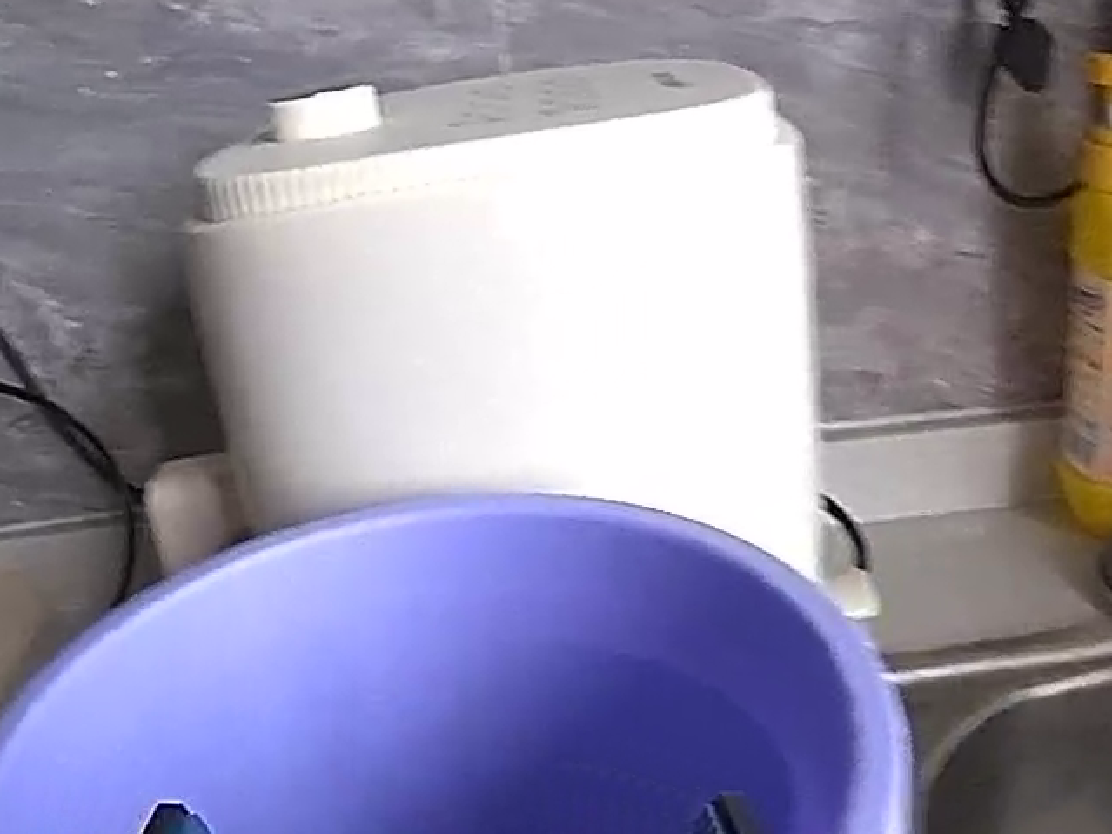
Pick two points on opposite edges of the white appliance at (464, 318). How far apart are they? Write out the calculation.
True span ≈ 18.7 cm
Edges: (198, 322), (812, 315)
Apparent span = √((812 - 198)² + (322 - 315)²) = 614 px
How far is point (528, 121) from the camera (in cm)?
29.4
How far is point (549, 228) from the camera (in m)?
0.276
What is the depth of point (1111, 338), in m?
0.429
